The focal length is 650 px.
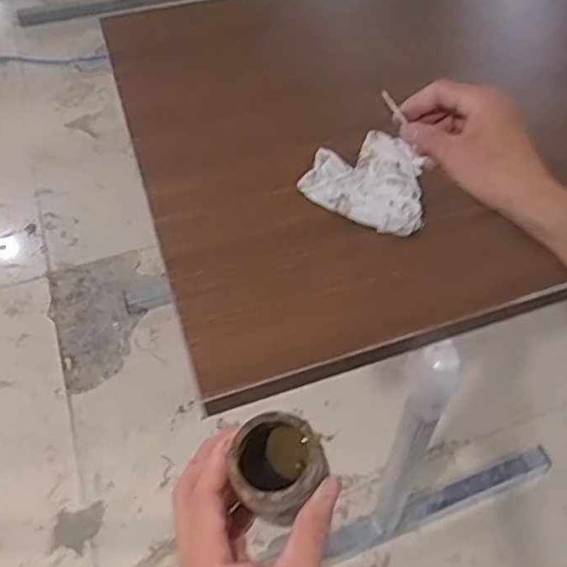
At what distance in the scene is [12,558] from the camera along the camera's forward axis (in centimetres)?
143.7

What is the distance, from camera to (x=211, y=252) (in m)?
0.801

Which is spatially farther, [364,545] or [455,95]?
[364,545]

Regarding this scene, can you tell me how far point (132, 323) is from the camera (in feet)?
5.751

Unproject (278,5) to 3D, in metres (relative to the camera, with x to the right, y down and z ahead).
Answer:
(-0.009, -0.547, 1.246)

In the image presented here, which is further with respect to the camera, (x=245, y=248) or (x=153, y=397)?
(x=153, y=397)

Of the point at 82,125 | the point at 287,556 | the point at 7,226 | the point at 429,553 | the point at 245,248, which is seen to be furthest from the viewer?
the point at 82,125

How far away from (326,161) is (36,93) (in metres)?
1.695

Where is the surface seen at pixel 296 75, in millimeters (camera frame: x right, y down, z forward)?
(26, -423, 1295)

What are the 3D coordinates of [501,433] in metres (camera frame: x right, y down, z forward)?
(0.537, 0.366, 1.591)

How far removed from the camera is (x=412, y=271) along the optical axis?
0.838 m

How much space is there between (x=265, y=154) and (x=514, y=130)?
0.471 metres

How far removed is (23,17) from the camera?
2379mm

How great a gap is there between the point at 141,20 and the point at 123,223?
2.977ft

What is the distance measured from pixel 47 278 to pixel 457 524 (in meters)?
1.219

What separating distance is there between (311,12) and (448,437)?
3.401ft

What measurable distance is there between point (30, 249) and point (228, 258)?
1262 millimetres

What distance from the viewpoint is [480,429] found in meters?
1.600

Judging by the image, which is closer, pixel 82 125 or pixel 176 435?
pixel 176 435

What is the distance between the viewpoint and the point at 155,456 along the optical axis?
1558 mm

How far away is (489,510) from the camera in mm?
1473

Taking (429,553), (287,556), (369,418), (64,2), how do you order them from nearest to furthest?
(287,556), (429,553), (369,418), (64,2)

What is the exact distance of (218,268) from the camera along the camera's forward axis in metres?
0.783
